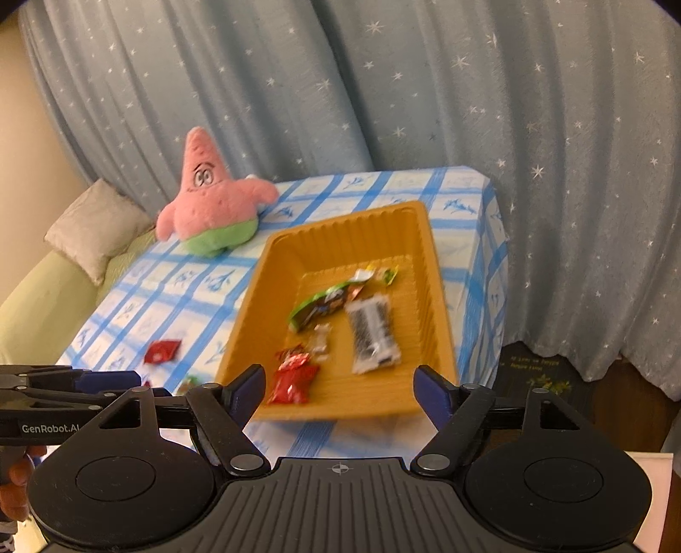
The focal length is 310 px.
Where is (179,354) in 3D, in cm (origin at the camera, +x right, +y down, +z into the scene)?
(-23.5, 8.9, 42.7)

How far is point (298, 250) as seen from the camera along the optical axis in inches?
17.24

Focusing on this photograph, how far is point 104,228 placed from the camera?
1135 mm

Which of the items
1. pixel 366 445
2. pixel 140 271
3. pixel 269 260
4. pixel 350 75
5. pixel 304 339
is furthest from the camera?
pixel 140 271

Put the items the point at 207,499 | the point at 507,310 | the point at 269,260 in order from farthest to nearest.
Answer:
the point at 507,310
the point at 269,260
the point at 207,499

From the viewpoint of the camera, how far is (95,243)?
43.05 inches

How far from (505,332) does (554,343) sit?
188 mm

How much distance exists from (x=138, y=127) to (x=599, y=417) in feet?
6.245

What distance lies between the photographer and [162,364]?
422 mm

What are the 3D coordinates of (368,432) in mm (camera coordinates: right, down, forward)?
(27, 124, 268)

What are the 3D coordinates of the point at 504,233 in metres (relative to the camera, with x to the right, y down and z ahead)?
(0.337, -0.123, 0.582)

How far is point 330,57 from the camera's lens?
1.728 ft

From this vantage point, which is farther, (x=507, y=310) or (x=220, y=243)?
(x=507, y=310)

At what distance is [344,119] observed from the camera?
61.5cm

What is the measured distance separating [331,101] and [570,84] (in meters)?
0.504

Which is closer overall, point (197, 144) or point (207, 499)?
point (207, 499)

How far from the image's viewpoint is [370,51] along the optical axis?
53.4 cm

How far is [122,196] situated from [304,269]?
53.87 inches

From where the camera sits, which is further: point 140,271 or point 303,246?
point 140,271

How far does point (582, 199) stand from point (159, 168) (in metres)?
1.350

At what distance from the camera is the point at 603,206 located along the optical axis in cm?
53.3

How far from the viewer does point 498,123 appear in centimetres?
50.8

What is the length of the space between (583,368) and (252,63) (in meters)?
1.373
